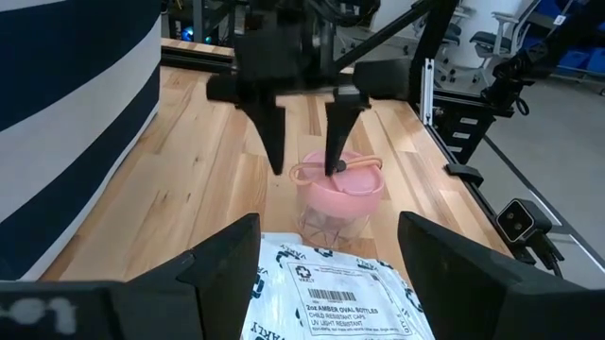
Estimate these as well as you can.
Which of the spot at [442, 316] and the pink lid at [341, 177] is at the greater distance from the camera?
The pink lid at [341, 177].
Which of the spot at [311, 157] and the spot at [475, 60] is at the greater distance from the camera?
The spot at [475, 60].
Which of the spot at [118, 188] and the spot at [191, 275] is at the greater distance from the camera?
The spot at [118, 188].
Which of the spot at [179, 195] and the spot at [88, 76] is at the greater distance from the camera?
The spot at [179, 195].
